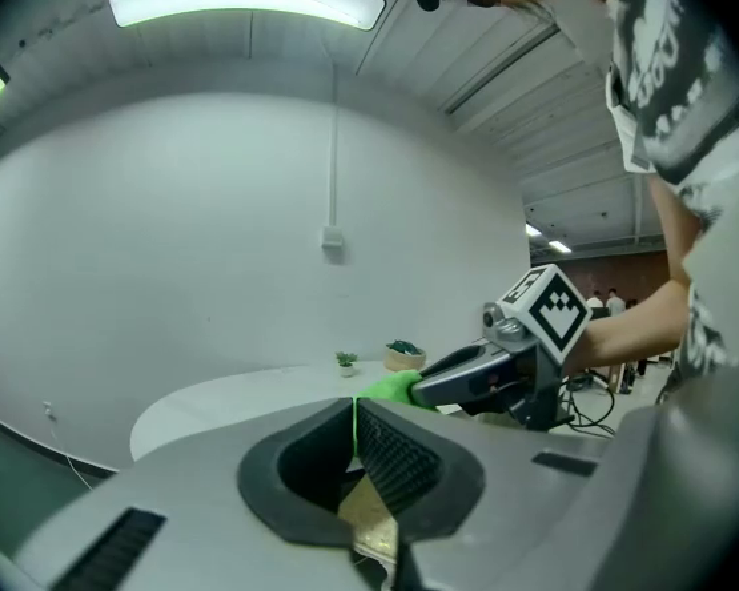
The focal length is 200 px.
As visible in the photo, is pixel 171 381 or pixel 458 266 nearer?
pixel 171 381

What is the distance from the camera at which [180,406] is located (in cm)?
37.7

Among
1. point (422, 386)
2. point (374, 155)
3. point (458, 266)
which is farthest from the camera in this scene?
point (458, 266)

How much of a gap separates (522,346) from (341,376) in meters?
0.684

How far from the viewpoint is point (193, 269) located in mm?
644

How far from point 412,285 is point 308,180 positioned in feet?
2.476

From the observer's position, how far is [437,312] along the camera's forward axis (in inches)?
45.85

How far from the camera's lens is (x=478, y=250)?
1349 mm

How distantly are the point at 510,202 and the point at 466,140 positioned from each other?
699 millimetres

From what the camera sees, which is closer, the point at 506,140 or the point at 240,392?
the point at 240,392

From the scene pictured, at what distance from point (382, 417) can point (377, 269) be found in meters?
0.932

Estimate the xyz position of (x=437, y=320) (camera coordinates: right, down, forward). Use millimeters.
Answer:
(403, 145, 1164)

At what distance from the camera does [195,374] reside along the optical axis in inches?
24.83

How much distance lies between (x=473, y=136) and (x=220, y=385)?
8.007ft

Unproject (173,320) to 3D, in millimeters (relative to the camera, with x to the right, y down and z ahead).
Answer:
(-796, 101, 603)

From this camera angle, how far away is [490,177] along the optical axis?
1.488 m

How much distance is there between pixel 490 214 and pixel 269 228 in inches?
62.67

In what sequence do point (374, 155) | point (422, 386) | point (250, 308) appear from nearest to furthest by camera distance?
point (422, 386) < point (250, 308) < point (374, 155)

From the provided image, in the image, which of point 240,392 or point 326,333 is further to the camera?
point 326,333

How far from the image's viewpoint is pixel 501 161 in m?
1.612

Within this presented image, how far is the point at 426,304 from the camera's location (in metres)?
1.130

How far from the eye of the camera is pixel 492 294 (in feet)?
4.630

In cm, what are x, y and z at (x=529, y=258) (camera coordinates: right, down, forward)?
(159.7, -36.3, 173.2)
